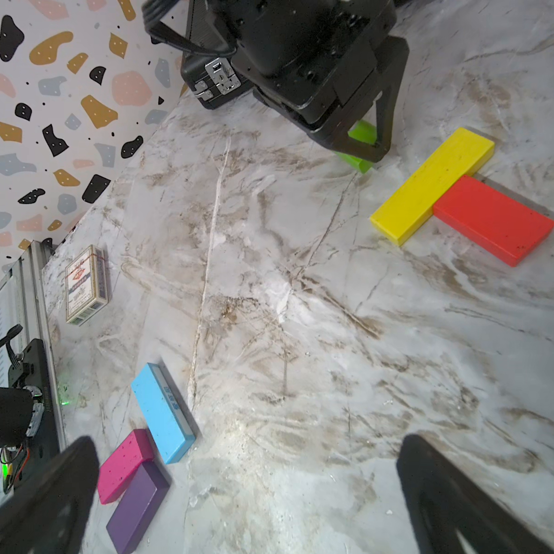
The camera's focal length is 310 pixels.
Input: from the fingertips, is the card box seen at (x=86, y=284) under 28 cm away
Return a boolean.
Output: False
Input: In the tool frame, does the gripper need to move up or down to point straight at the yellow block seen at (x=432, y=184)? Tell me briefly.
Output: It's up in the gripper's frame.
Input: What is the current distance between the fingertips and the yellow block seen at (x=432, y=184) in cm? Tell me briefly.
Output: 21.9 cm, roughly.
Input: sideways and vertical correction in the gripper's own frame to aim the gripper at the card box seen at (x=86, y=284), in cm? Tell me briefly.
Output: Go 21.8 cm left and 10.4 cm down.
